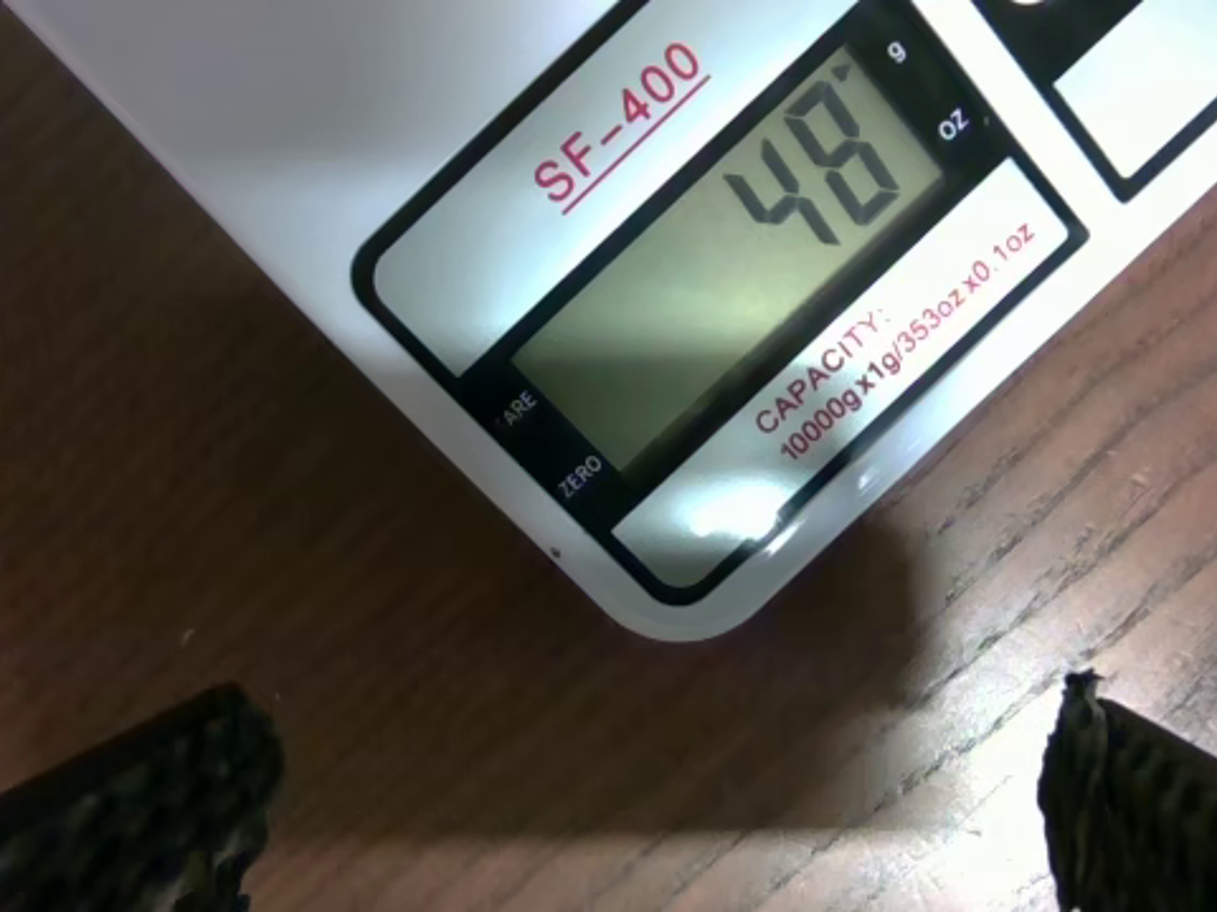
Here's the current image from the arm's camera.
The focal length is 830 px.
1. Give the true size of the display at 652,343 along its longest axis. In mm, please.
51
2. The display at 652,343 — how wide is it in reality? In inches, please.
0.8
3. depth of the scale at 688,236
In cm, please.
9.4
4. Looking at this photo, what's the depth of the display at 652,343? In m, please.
0.095
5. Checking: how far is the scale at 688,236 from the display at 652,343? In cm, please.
1.3
